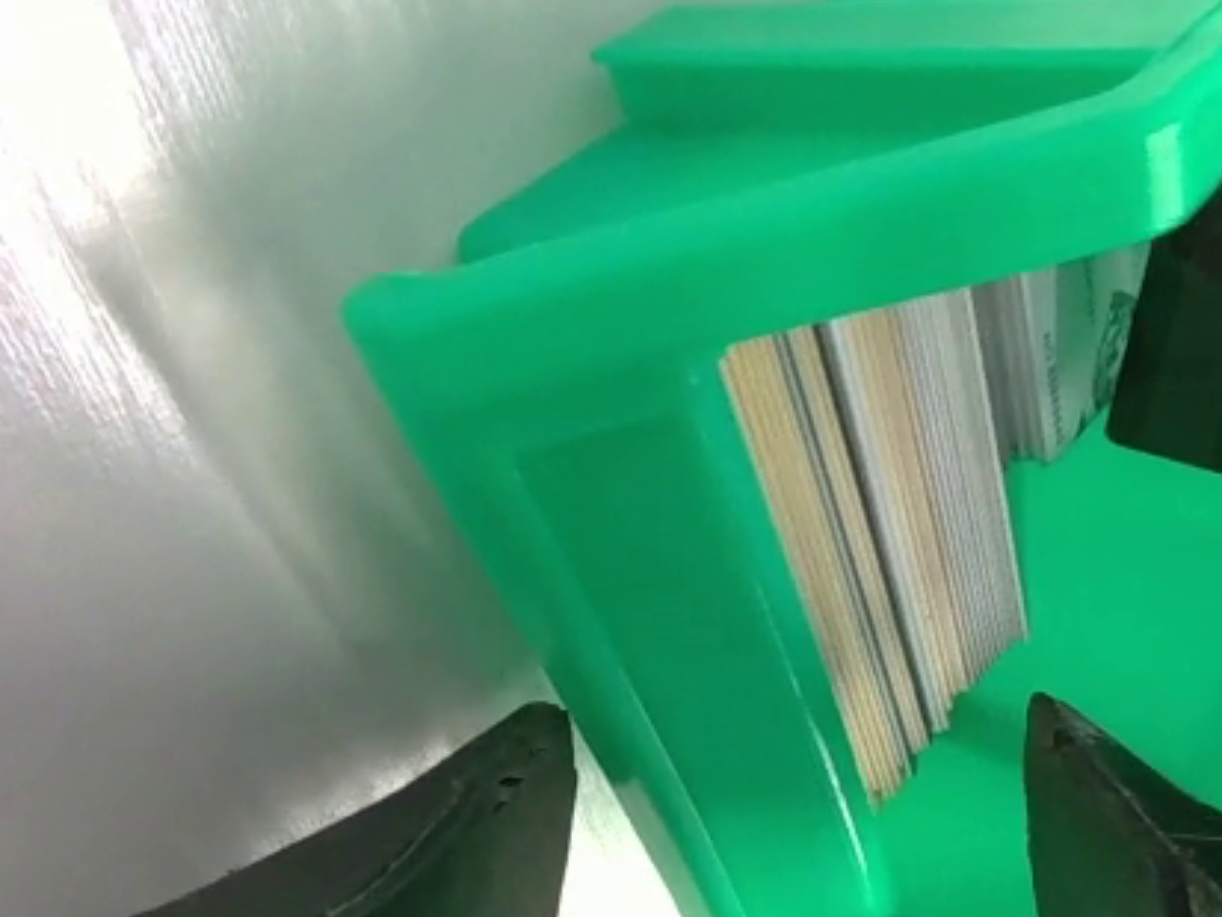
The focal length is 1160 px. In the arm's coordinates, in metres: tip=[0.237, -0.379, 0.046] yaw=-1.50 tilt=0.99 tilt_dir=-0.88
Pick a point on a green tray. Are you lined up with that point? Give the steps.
Green tray: at (1045, 78)
Where the gripper would land if lowered straight down: (794, 730)
Gap right in the picture ≈ -0.001 m
Gap up in the picture ≈ 0.076 m
Picture right, in the arm's axes = (cos(yaw), sin(yaw)) = (cos(-1.50), sin(-1.50)) = (0.071, -0.997)
Picture up, in the arm's axes = (-sin(yaw), cos(yaw)) = (0.997, 0.071)
Move = gap right × picture right + gap up × picture up = -0.001 × (0.071, -0.997) + 0.076 × (0.997, 0.071) = (0.076, 0.006) m
New position = tip + move = (0.237, -0.379) + (0.076, 0.006) = (0.313, -0.373) m
Length of the move = √(0.076² + 0.006²) = 0.076 m
Lined up (within 0.02 m)? 0.076 ≥ 0.02, so no
